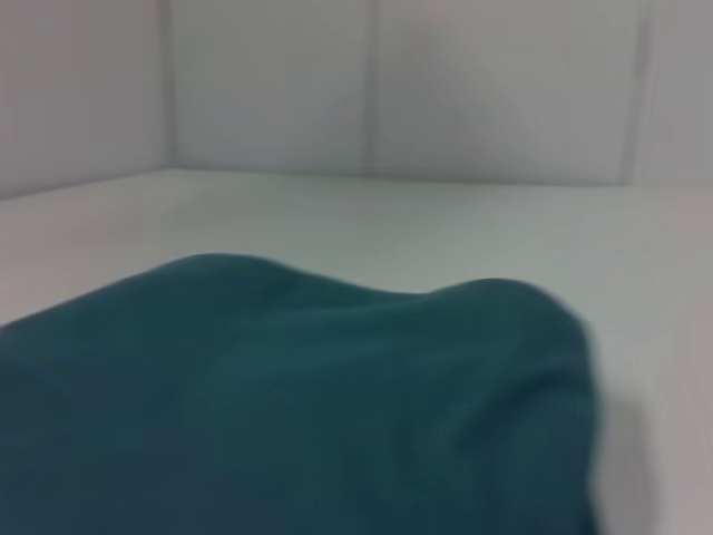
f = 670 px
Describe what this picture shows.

A blurry view of a dark teal piece of cloth lying on a pale surface, with light grey panels behind it.

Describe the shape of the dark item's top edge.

Wavy, with two rounded humps

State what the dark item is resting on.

A pale, flat surface

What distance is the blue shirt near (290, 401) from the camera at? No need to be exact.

Around 26 centimetres.

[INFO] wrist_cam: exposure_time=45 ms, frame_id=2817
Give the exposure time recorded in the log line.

45 ms

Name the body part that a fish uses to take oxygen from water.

A fish uses its gills to take oxygen from water.

